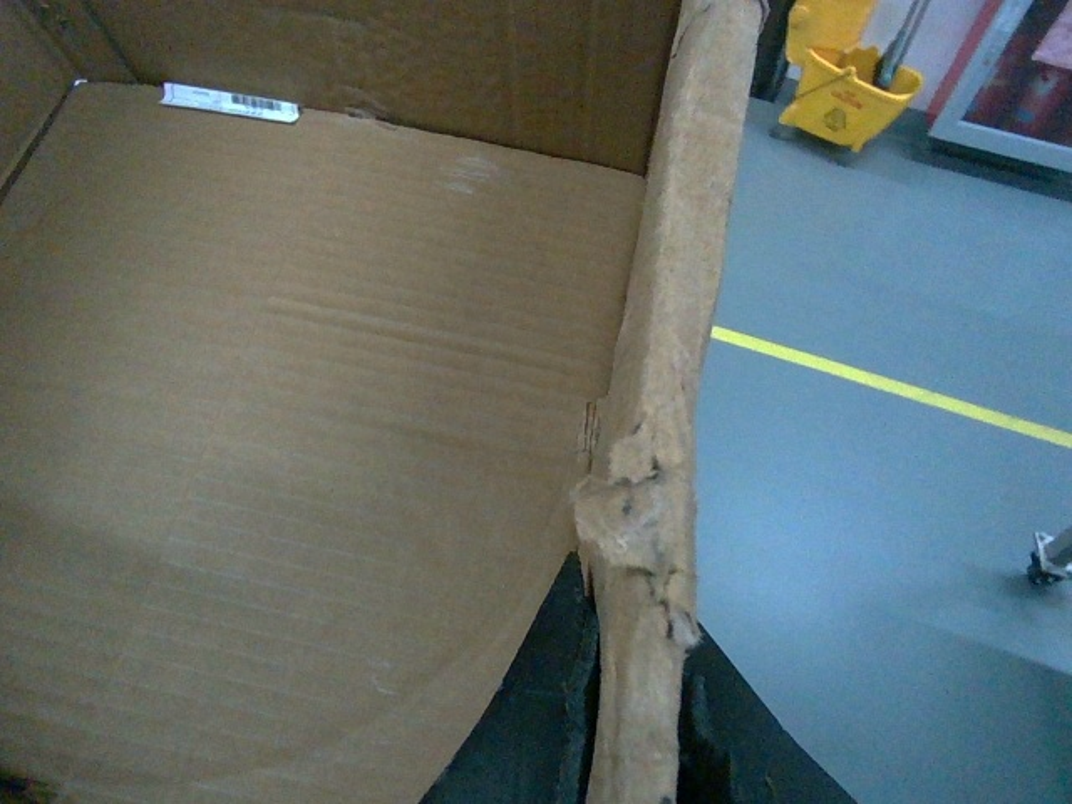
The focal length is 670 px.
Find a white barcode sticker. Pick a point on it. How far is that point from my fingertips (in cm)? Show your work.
Where the fingertips would meet: pixel (607, 566), depth ≈ 10.1 cm
White barcode sticker: pixel (231, 103), depth ≈ 31.3 cm
Ahead = object depth − fingertip depth = 31.3 − 10.1 = 21.2 cm
Right of the fingertips ≈ -15.7 cm
Down from the fingertips ≈ -16.9 cm
Distance = √(ahead² + right² + down²) = √(21.2² + (-15.7)² + (-16.9)²) = 31.3 cm
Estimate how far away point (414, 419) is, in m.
0.258
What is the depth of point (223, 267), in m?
0.282
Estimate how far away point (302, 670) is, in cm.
22.3
